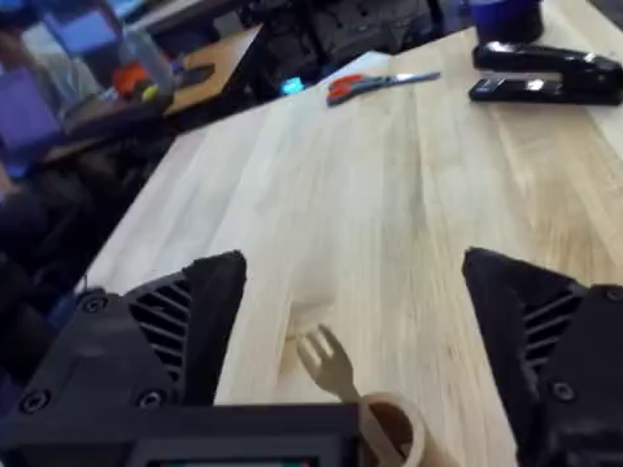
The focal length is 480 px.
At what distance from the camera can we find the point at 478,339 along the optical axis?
13.35 inches

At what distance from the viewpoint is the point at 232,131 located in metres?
0.89

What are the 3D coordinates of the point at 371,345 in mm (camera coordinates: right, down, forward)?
(49, 90, 379)

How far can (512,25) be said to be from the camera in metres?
0.63

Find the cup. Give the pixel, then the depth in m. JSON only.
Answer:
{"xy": [388, 428], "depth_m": 0.288}

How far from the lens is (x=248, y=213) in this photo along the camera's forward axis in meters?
0.63

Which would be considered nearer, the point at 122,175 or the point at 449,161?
the point at 449,161

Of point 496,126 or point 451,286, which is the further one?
point 496,126

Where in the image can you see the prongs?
(322, 350)

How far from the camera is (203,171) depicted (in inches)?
31.83

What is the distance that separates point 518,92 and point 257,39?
131.1 cm

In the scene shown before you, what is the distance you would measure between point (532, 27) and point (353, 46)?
1.95m

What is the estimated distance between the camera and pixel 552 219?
0.39 meters

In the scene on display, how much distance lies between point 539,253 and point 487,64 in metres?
0.28

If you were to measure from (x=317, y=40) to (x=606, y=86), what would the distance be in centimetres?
240.0

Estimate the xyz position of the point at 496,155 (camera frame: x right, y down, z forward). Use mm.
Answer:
(197, -84, 490)

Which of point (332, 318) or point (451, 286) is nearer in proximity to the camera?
point (451, 286)

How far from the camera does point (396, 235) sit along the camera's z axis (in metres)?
0.47

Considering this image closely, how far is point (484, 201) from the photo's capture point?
1.455ft

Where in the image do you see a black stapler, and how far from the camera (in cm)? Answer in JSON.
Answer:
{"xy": [553, 73], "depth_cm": 50.0}
